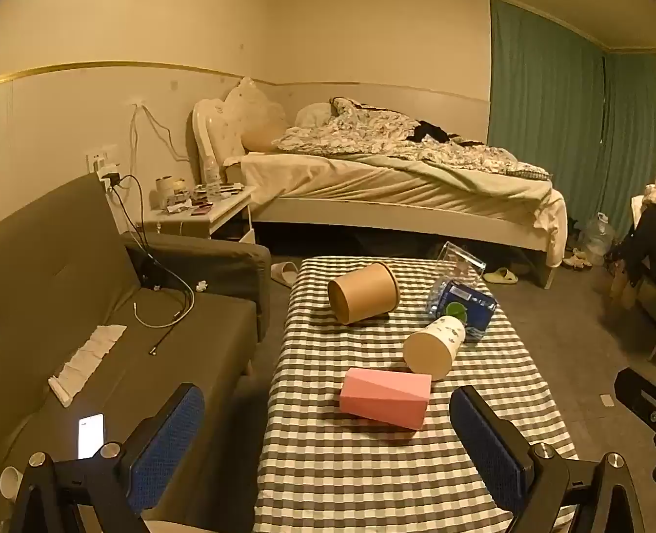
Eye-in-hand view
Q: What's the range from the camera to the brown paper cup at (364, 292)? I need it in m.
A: 0.439 m
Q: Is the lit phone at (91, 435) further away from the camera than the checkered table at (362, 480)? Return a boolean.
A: True
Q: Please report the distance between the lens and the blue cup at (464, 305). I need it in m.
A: 0.430 m
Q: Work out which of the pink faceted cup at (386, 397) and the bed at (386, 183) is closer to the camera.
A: The pink faceted cup
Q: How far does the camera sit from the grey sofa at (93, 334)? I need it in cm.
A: 68.4 cm
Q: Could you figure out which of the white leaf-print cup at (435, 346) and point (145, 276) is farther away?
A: Point (145, 276)
